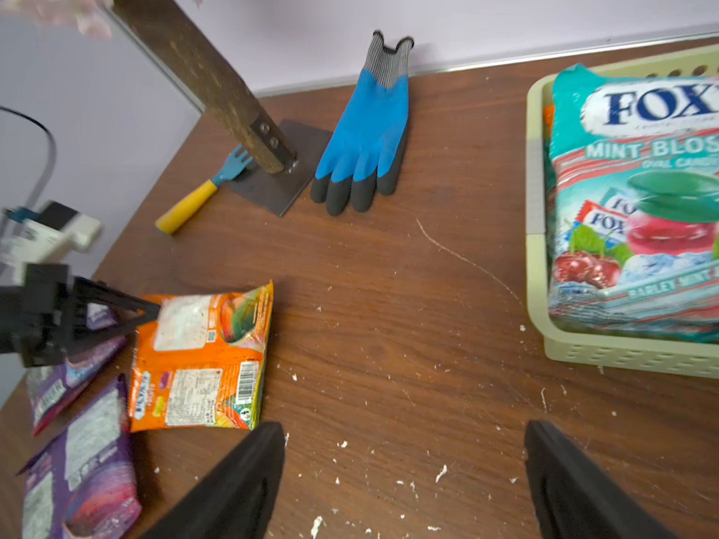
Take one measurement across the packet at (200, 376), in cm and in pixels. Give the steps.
Actual size: about 13.5 cm
Opposite edges: (199, 295), (202, 425)
Size in the image = sqrt((202 - 199)^2 + (425 - 295)^2) = 130 px
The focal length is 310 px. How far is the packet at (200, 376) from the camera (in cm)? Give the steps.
Distance from the camera = focal length * actual size / size in the image = 310 * 13.5 / 130 = 32.2 cm
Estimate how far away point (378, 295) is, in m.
0.325
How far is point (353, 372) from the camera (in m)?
0.296
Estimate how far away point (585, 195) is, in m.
0.201
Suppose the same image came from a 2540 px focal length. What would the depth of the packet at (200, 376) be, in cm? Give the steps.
Distance from the camera = focal length * actual size / size in the image = 2540 * 13.5 / 130 = 263.8 cm
